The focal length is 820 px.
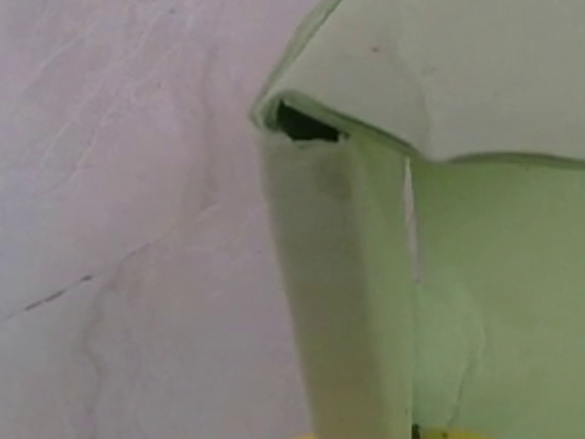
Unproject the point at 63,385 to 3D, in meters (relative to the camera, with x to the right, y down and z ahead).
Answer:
(-0.048, 0.035, 0.183)

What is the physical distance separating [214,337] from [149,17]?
8.4cm

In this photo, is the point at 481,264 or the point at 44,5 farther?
the point at 44,5

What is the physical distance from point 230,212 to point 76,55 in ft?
0.210

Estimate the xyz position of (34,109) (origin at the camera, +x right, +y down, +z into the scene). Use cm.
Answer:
(-6.3, -2.7, 21.0)

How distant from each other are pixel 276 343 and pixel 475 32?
117 millimetres

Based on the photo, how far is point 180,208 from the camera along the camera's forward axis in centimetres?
18.6

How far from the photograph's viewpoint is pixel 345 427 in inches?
2.43

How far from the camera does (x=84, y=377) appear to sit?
18.2cm

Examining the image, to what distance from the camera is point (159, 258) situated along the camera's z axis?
0.604 feet

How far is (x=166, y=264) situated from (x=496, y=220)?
9.6cm

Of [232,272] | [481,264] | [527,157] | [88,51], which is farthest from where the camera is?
[88,51]

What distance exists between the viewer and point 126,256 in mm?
188

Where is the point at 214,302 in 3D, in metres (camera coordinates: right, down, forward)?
(-0.016, 0.017, 0.176)

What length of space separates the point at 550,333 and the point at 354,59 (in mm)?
65

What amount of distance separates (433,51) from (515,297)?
57 millimetres

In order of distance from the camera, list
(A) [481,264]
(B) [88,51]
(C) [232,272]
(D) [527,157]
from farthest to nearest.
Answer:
(B) [88,51]
(C) [232,272]
(A) [481,264]
(D) [527,157]

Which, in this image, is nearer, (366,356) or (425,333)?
(366,356)

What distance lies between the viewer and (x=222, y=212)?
0.598 feet

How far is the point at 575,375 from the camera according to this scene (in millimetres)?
111

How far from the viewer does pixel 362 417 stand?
6.1 cm

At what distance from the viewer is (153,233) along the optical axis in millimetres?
187
